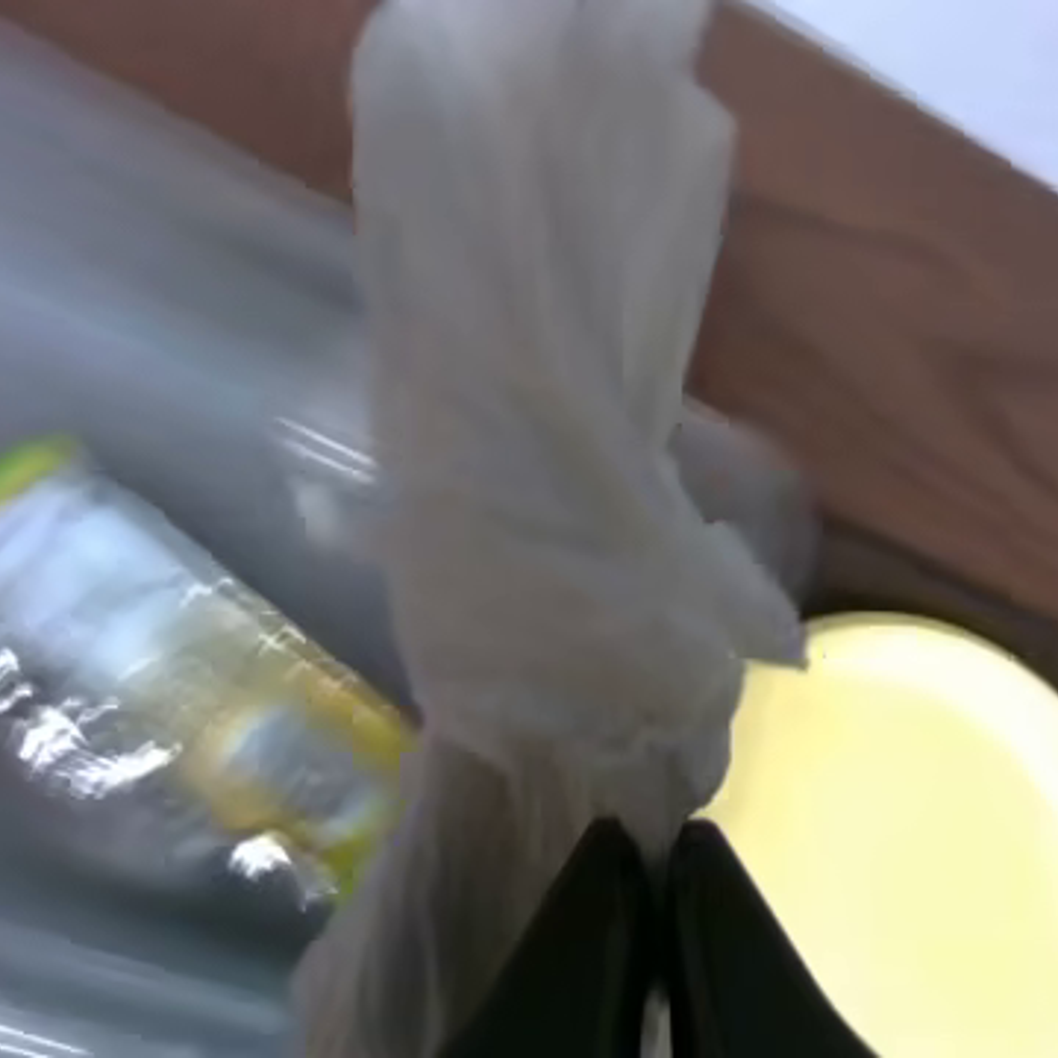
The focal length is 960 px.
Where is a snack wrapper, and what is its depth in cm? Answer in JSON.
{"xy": [136, 692], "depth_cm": 20.5}
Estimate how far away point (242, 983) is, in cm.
21.5
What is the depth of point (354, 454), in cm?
25.9
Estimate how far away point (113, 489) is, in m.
0.216
